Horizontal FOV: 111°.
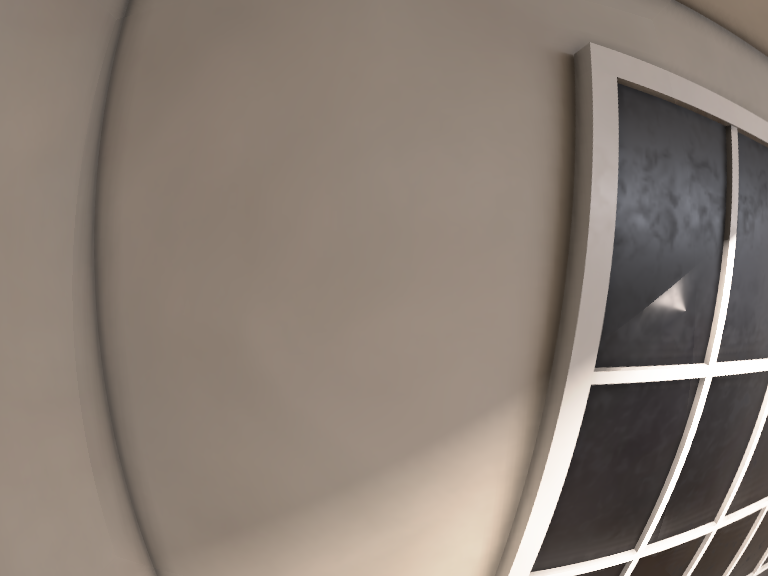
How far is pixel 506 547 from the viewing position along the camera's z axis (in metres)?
0.481

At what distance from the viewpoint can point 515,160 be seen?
1.316 ft

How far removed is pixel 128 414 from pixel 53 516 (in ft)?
0.578

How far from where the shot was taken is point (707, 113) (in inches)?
14.25

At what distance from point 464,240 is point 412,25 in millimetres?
249

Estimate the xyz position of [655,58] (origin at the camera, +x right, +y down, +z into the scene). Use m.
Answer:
(0.366, -0.310, 0.384)

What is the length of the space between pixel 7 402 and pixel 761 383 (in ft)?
3.366

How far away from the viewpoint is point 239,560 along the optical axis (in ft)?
1.551

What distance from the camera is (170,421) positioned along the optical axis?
0.431m

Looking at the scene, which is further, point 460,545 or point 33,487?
point 460,545

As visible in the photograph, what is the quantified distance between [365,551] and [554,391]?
34.1 centimetres

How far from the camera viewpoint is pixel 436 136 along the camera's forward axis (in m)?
0.394

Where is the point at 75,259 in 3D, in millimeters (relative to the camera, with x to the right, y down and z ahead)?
(-353, -33, 357)

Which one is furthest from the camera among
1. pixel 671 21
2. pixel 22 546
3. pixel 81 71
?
pixel 671 21

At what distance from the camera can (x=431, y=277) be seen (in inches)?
16.43

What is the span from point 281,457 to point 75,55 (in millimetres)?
530

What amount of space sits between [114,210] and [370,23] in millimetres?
363

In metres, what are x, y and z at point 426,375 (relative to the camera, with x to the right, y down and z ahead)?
(0.048, 0.098, 0.435)

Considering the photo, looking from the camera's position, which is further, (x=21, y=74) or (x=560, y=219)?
(x=560, y=219)

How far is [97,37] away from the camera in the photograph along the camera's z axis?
0.311 meters

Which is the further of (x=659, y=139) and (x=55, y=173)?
(x=659, y=139)

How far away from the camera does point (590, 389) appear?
0.422 metres

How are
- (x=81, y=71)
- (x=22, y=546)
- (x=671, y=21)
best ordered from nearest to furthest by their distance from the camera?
(x=22, y=546)
(x=81, y=71)
(x=671, y=21)
